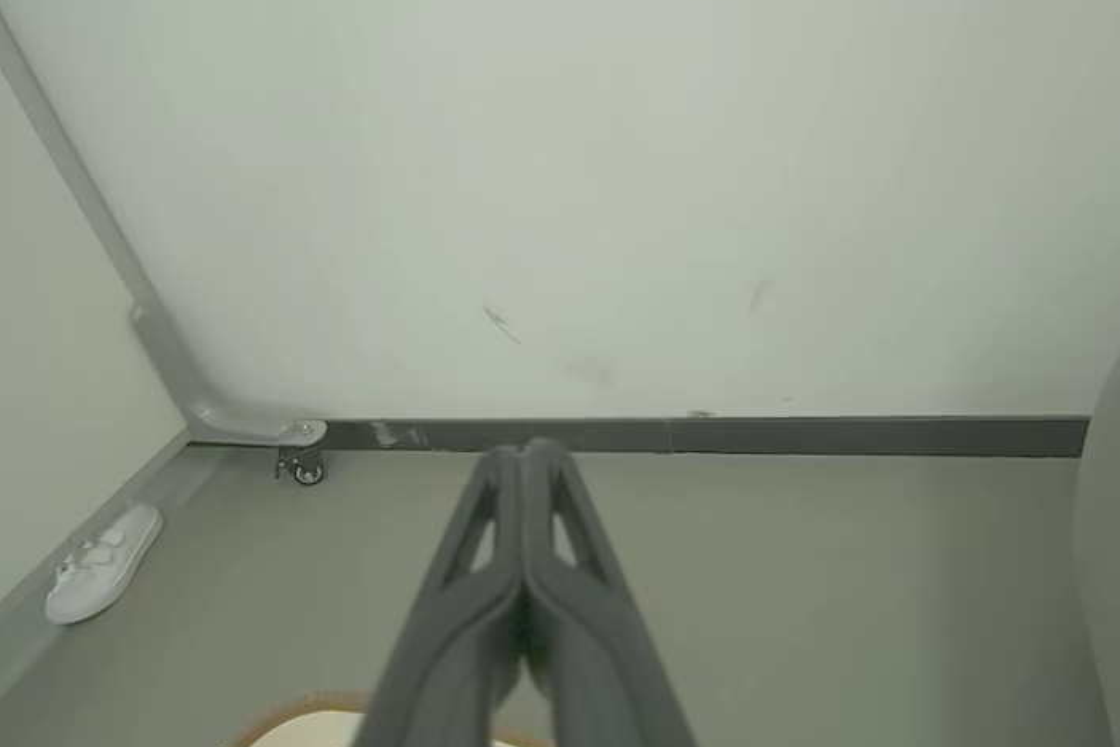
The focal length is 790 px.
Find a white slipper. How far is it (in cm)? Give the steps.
Pixel: (96, 571)
Endpoints: (49, 619), (157, 511)
Apparent size = √((157 - 49)² + (619 - 511)²) = 153 px
True size ≈ 16.8 cm
Distance from the camera = focal length × true size / apparent size = 790 × 16.8 / 153 = 86.7 cm
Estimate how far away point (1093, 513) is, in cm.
42.5
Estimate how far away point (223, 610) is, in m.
0.81
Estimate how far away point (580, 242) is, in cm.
70.1
